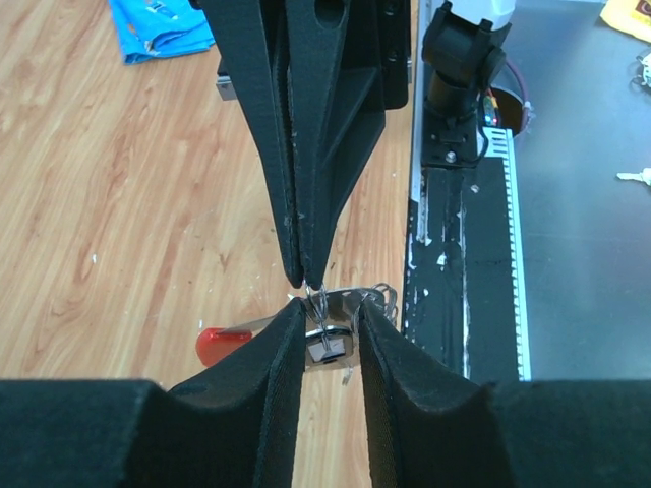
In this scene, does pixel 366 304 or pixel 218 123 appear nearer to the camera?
pixel 366 304

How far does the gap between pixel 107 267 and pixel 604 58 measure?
736 millimetres

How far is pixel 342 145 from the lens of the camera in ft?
0.52

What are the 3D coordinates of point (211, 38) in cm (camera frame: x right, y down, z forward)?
(-17.0, -30.6, 65.4)

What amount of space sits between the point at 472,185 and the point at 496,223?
57 mm

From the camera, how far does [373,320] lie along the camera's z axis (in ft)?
0.38

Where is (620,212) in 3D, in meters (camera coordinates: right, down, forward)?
(0.356, -0.037, 0.521)

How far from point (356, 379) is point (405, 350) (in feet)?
1.19

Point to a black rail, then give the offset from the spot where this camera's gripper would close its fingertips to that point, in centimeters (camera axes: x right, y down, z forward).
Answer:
(461, 255), offset (15.4, -0.7, 34.9)

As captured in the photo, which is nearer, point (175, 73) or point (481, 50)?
point (481, 50)

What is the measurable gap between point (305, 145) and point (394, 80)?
0.06m

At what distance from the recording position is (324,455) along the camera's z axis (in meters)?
0.41

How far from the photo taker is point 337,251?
50.3 centimetres

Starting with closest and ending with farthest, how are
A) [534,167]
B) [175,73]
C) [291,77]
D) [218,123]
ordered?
[291,77], [534,167], [218,123], [175,73]

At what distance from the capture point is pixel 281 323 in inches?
4.48

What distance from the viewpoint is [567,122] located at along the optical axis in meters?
0.58

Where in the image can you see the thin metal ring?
(316, 303)

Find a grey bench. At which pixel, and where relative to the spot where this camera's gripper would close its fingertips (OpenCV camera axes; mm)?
[603, 264], offset (315, 4, 342)

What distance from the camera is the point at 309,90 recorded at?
122 mm

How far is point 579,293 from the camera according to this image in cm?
47.7
